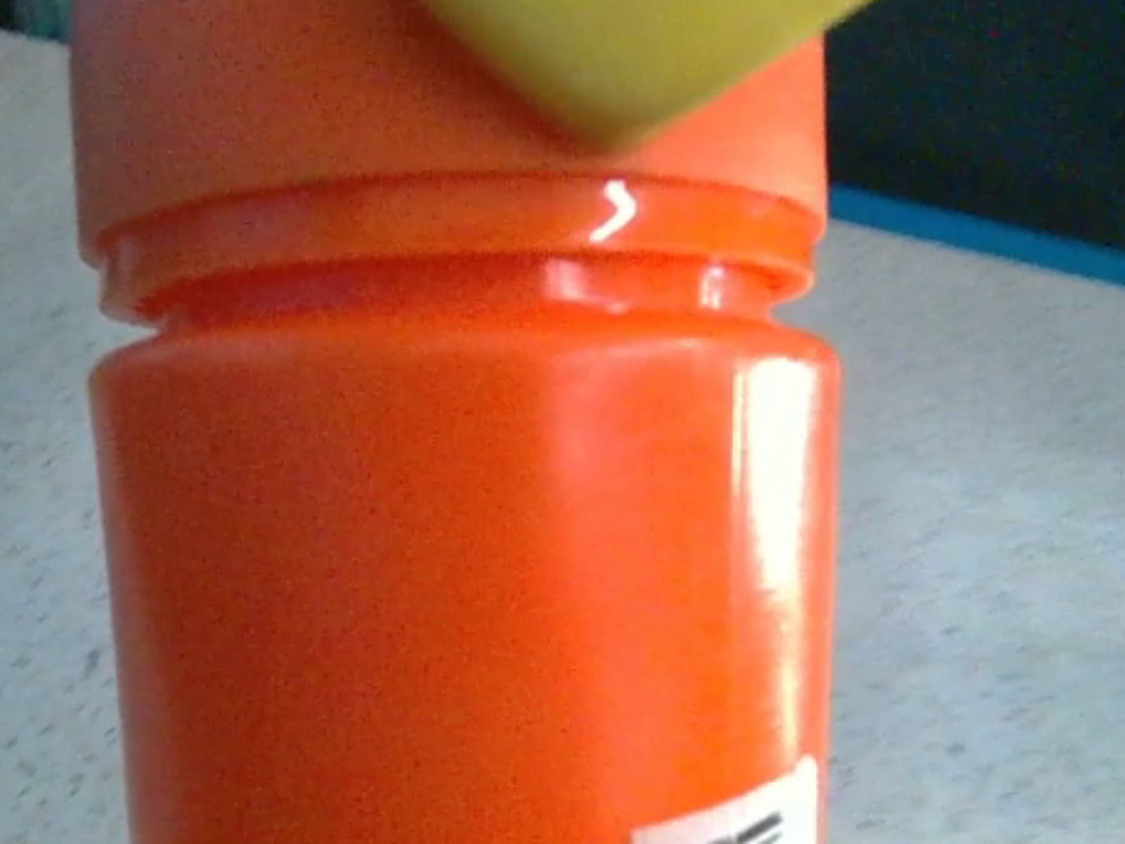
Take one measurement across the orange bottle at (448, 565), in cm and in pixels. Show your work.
Actual span ≈ 4.5 cm
Edges: (109, 565), (835, 565)
Span in pixels = 835 − 109 = 726 px
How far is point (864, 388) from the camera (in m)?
0.43
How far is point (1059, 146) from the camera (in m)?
0.53
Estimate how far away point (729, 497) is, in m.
0.05
